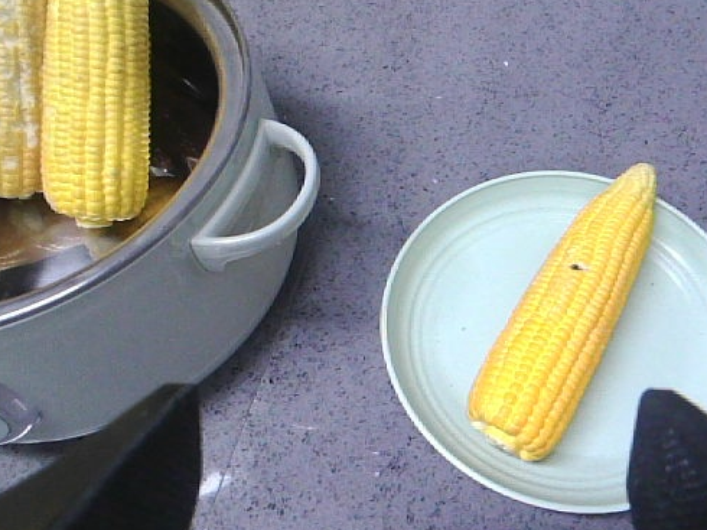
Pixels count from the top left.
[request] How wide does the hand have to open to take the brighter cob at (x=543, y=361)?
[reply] 1.8 in.
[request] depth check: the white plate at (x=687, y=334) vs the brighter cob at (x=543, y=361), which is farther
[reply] The white plate.
